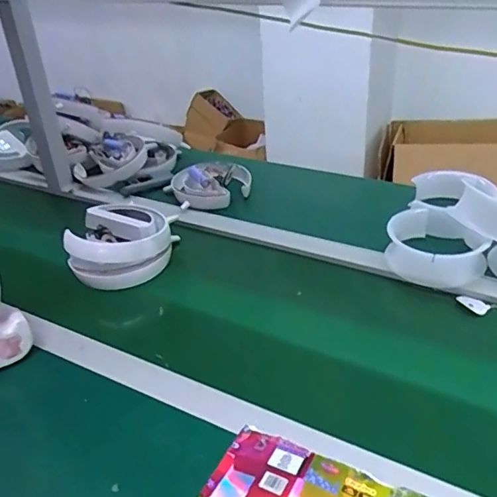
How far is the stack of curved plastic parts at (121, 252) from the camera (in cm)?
86.1
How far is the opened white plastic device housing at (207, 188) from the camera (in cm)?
99.5
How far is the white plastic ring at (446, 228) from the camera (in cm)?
76.8
